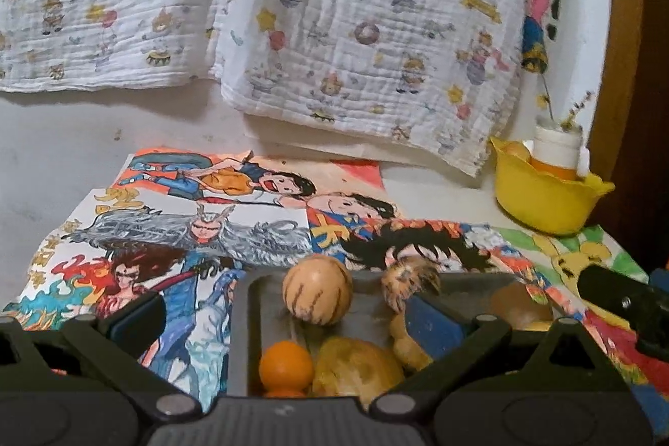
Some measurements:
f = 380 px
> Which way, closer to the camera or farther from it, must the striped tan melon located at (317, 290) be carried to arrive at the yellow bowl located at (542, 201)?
farther
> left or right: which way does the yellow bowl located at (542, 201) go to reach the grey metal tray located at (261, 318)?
left
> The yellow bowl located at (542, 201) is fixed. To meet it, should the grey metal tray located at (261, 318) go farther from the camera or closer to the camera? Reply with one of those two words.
farther
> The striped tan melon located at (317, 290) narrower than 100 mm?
yes
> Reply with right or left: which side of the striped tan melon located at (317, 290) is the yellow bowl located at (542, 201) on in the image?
right
